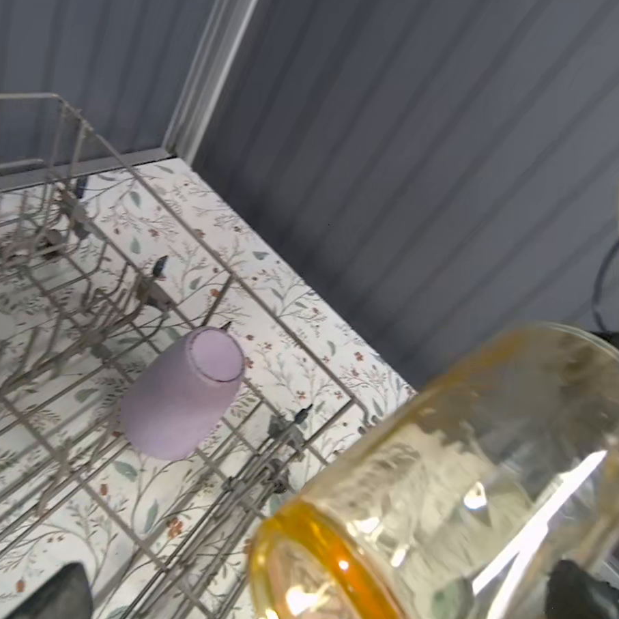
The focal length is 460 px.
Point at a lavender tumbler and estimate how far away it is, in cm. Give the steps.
Location: (178, 400)
Edges: (134, 447), (235, 340)
Apparent span = √((235 − 134)² + (447 − 340)²) = 147 px
Physical span ≈ 12.1 cm
Distance from the camera = focal length × physical span ÷ apparent span = 460 × 12.1 ÷ 147 = 37.9 cm
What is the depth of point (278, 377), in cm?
58.9
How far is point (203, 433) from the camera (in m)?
0.38
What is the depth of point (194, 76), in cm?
71.3
